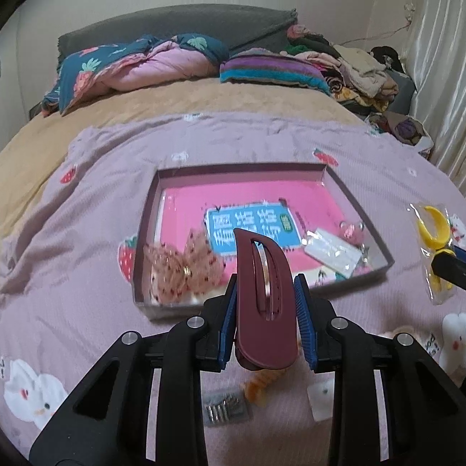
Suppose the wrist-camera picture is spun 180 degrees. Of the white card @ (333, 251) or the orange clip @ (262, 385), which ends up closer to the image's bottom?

The white card

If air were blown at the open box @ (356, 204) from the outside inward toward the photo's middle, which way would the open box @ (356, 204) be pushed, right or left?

Left

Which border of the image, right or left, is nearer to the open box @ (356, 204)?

Right

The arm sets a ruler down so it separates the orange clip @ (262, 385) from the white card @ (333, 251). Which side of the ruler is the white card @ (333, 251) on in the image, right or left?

Right

